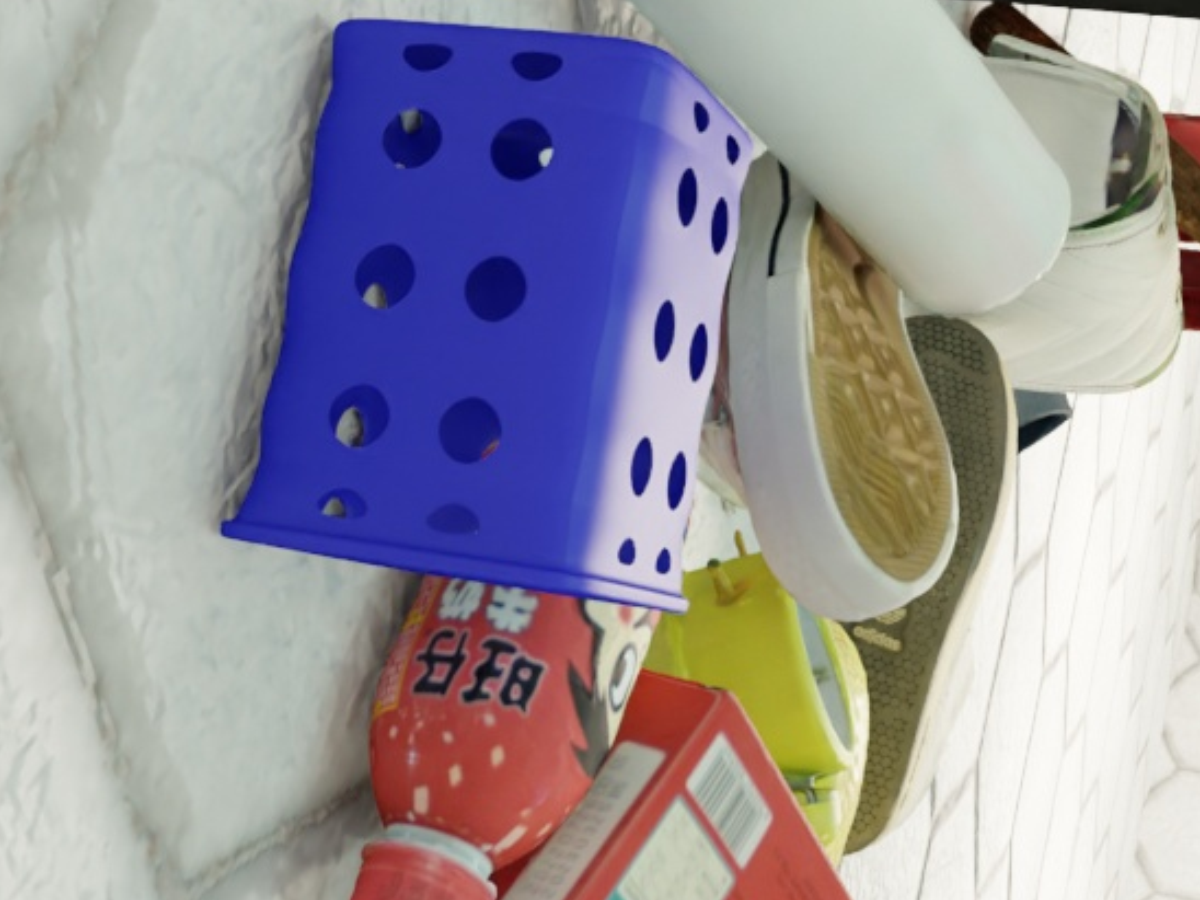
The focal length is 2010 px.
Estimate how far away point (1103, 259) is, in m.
0.862
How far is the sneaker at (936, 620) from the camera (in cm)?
89.7
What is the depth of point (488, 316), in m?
0.403
